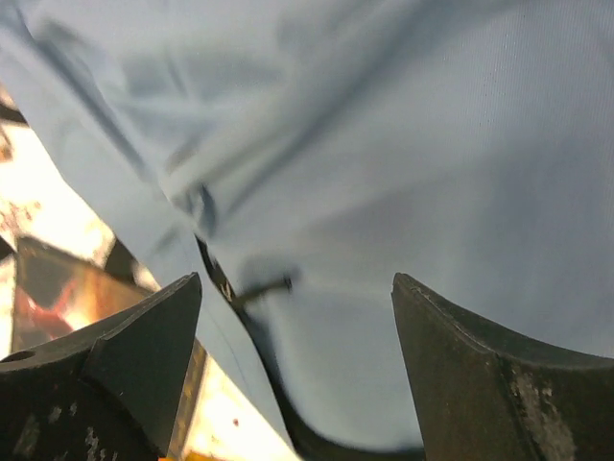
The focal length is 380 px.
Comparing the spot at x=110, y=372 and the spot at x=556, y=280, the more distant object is the spot at x=556, y=280.
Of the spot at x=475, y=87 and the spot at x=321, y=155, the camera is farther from the spot at x=321, y=155.
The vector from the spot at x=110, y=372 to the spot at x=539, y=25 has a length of 20.2 cm.
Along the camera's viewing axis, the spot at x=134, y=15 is 20.7 cm out.
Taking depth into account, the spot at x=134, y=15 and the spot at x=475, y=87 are 18.6 cm apart.
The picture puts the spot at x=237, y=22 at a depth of 18.4 cm.
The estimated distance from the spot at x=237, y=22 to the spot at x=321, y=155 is 7.7 cm.
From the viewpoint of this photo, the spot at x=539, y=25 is 16.0 cm away.
